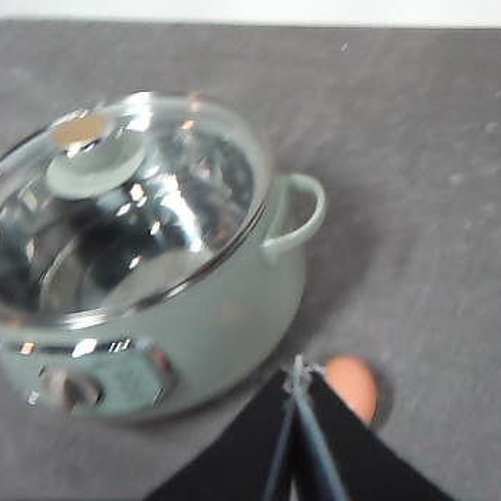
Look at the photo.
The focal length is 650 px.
- up-down alignment to the egg, tool frame: Down by 16.7 centimeters
- the pot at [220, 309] offset from gripper (L/R): Left by 5.3 centimeters
- L/R offset from the gripper to the egg: Right by 3.5 centimeters
- gripper approach offset of the pot: 26.3 centimeters
- forward reach from the jaw tips to the egg: 26.2 centimeters
